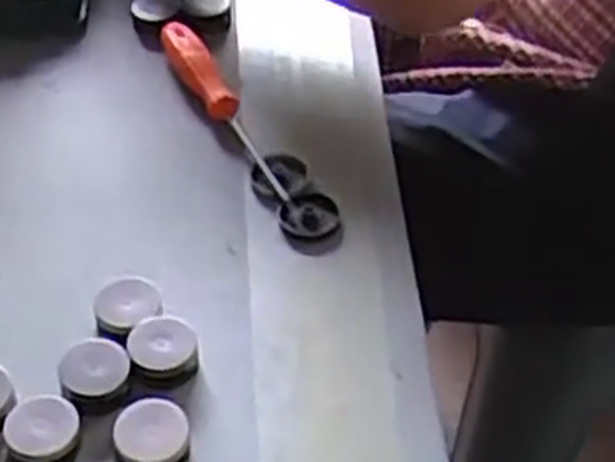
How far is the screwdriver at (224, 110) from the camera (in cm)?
64.8
